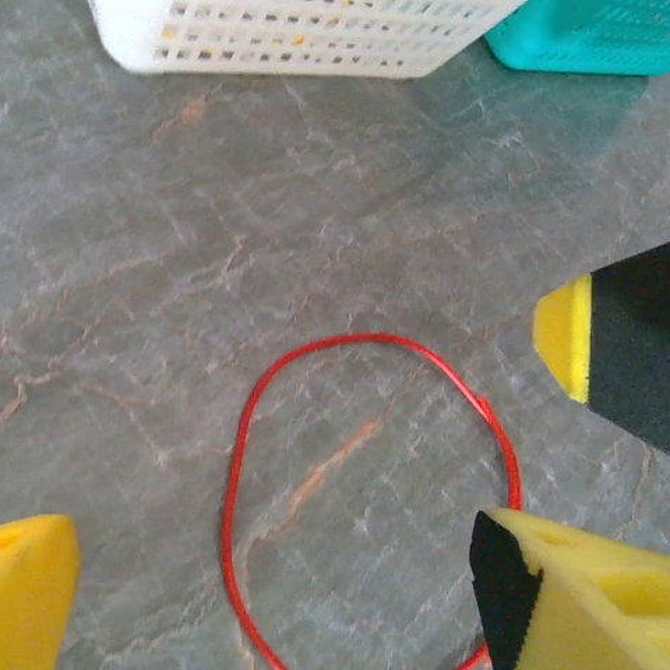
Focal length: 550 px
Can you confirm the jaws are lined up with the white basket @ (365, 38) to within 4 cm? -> nope
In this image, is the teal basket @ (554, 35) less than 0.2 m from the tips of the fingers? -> nope
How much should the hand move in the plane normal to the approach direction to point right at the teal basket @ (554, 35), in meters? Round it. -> right: 0.17 m and up: 0.09 m
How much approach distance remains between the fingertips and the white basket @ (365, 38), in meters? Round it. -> about 0.23 m
